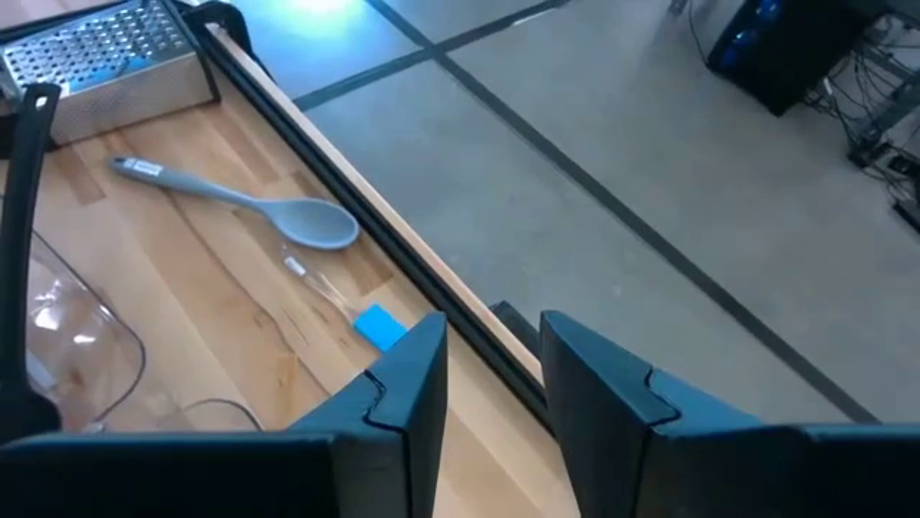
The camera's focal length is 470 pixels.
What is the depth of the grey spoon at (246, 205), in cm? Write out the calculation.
Real size ≈ 25.9 cm
Endpoints: (122, 175), (356, 233)
Size in pixels = sqrt((356 - 122)^2 + (233 - 175)^2) = 241 px
Depth = focal length * real size / size in pixels = 470 * 25.9 / 241 = 50.5 cm
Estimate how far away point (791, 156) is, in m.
2.079
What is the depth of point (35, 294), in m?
0.410
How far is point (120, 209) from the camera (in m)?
0.466
